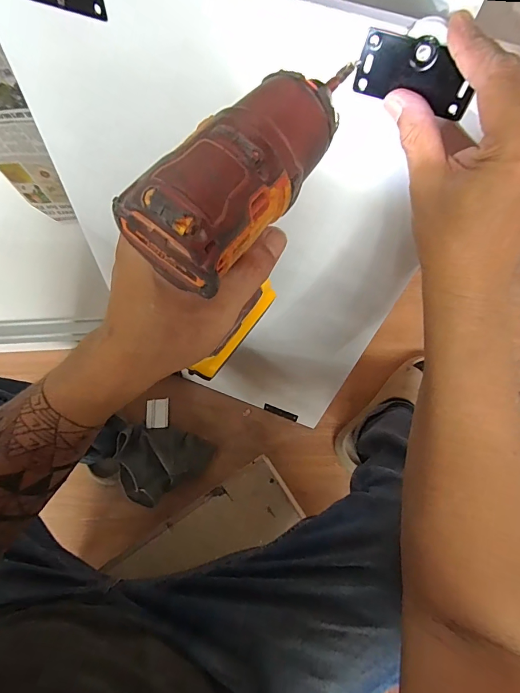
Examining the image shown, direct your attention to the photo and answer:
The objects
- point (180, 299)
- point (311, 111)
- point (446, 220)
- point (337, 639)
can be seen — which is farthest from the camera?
point (337, 639)

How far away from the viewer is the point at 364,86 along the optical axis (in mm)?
256

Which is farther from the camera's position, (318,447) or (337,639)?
(318,447)

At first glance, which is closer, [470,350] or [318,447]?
[470,350]

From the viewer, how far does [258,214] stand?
0.549ft

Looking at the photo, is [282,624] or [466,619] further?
[282,624]

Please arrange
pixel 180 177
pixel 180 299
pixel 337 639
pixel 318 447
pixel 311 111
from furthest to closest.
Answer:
pixel 318 447 > pixel 337 639 > pixel 180 299 > pixel 311 111 > pixel 180 177

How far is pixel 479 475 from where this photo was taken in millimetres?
242

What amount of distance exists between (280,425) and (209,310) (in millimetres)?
627

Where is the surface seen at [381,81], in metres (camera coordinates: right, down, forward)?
(0.079, -0.173, 0.249)

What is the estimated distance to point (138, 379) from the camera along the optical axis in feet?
0.775

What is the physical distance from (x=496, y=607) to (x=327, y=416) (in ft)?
1.936

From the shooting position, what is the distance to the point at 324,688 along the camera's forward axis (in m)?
0.312

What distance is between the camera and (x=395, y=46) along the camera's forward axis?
23.4 centimetres

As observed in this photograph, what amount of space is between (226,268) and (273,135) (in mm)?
60

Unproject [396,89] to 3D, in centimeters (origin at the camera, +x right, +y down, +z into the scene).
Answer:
(8.9, -16.6, 24.7)

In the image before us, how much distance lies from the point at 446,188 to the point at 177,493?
0.764 meters

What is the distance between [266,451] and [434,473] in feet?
1.876

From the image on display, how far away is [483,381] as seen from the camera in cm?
24.9

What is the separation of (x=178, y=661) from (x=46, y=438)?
0.246 meters

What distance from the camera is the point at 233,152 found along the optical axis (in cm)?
15.6

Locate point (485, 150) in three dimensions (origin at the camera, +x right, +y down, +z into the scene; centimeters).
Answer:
(12.2, -10.6, 20.6)

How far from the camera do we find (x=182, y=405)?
0.843 m
